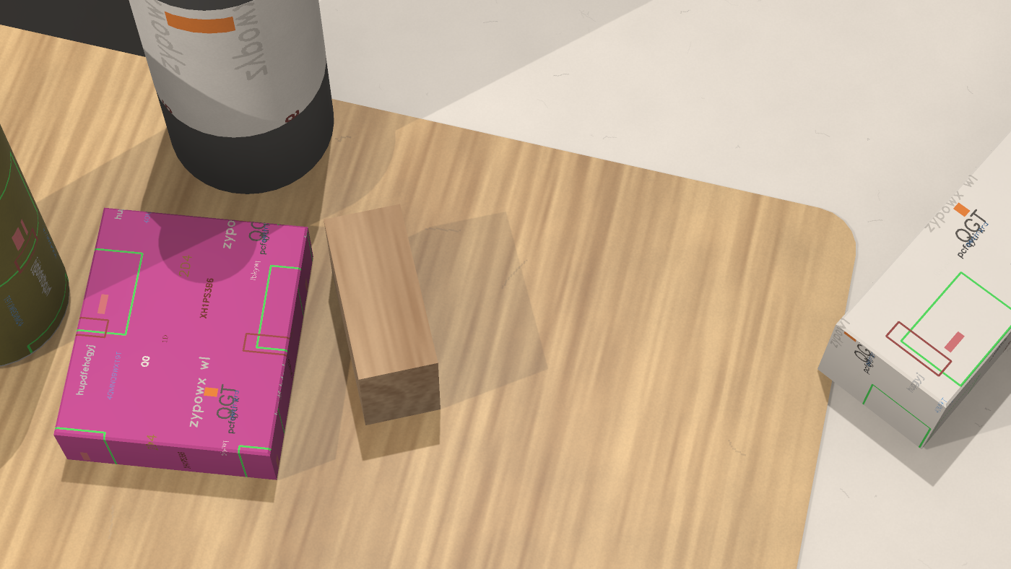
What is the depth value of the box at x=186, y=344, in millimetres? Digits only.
611

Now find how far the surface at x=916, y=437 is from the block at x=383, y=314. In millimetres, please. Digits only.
183

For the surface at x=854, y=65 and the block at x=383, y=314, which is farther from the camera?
surface at x=854, y=65

